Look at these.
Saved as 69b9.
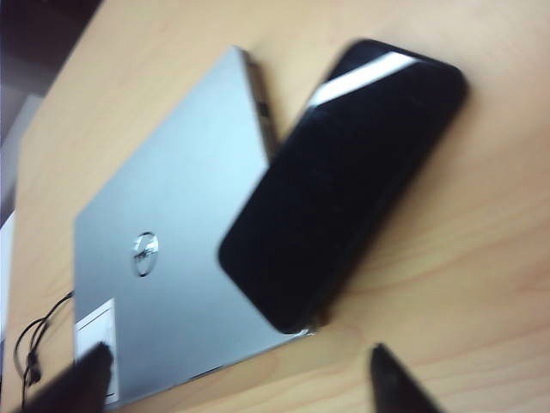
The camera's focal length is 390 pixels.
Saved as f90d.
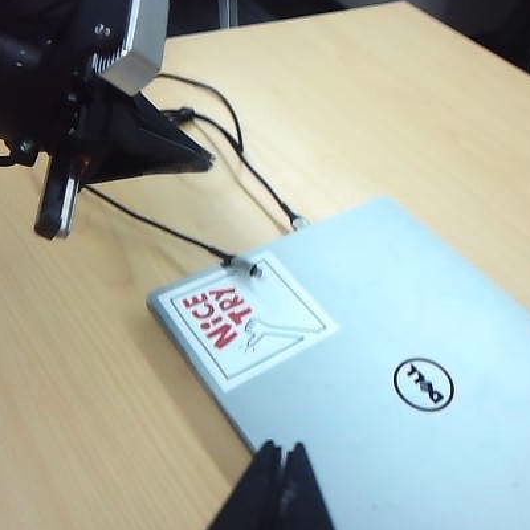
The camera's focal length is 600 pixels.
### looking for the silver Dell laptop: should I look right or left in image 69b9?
left

